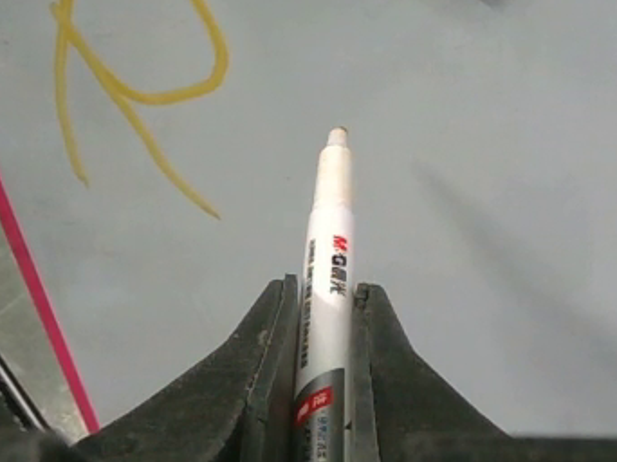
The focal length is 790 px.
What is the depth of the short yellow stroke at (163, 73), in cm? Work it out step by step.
Real size ≈ 4.9 cm
Edge pixels: (55, 73), (224, 73)
Size in pixels = 224 - 55 = 169 px
Distance = focal length × real size / size in pixels = 790 × 4.9 / 169 = 22.9 cm
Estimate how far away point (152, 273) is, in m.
0.266
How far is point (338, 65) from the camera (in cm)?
21.0
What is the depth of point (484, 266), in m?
0.248
